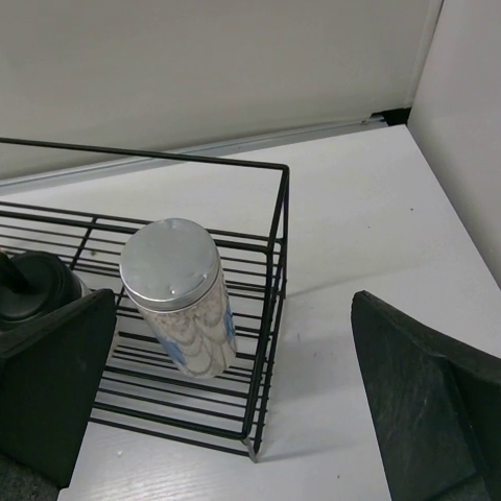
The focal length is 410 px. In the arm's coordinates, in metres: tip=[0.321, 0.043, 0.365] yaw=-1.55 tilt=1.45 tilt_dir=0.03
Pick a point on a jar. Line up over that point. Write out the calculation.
Jar: pixel (171, 273)
Spot straight below the gripper: (273, 443)
Gap right in the picture ~ -0.043 m
Gap up in the picture ~ 0.048 m
Picture right, in the arm's axes = (cos(yaw), sin(yaw)) = (cos(-1.55), sin(-1.55)) = (0.021, -1.000)
Picture up, in the arm's axes = (-sin(yaw), cos(yaw)) = (1.000, 0.021)
Move = gap right * picture right + gap up * picture up = -0.043 * (0.021, -1.000) + 0.048 * (1.000, 0.021) = (0.047, 0.044) m
Goal = tip + move = (0.321, 0.043) + (0.047, 0.044) = (0.368, 0.087) m
Length of the move = sqrt(0.047**2 + 0.044**2) = 0.064 m
Lined up before moving (within 0.02 m)? 0.064 >= 0.02, so no
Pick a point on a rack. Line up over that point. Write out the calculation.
Rack: pixel (146, 396)
Spot straight below the gripper: (273, 443)
Gap right in the picture ~ -0.145 m
Gap up in the picture ~ 0.050 m
Picture right, in the arm's axes = (cos(yaw), sin(yaw)) = (cos(-1.55), sin(-1.55)) = (0.021, -1.000)
Picture up, in the arm's axes = (-sin(yaw), cos(yaw)) = (1.000, 0.021)
Move = gap right * picture right + gap up * picture up = -0.145 * (0.021, -1.000) + 0.050 * (1.000, 0.021) = (0.047, 0.146) m
Goal = tip + move = (0.321, 0.043) + (0.047, 0.146) = (0.368, 0.189) m
Length of the move = sqrt(0.047**2 + 0.146**2) = 0.153 m
Lined up before moving (within 0.02 m)? 0.153 >= 0.02, so no
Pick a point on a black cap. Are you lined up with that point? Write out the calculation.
Black cap: pixel (12, 302)
Spot straight below the gripper: (273, 443)
Gap right in the picture ~ -0.161 m
Gap up in the picture ~ 0.051 m
Picture right, in the arm's axes = (cos(yaw), sin(yaw)) = (cos(-1.55), sin(-1.55)) = (0.021, -1.000)
Picture up, in the arm's axes = (-sin(yaw), cos(yaw)) = (1.000, 0.021)
Move = gap right * picture right + gap up * picture up = -0.161 * (0.021, -1.000) + 0.051 * (1.000, 0.021) = (0.048, 0.162) m
Goal = tip + move = (0.321, 0.043) + (0.048, 0.162) = (0.369, 0.205) m
Length of the move = sqrt(0.048**2 + 0.162**2) = 0.169 m
Lined up (within 0.02 m)? 0.169 >= 0.02, so no
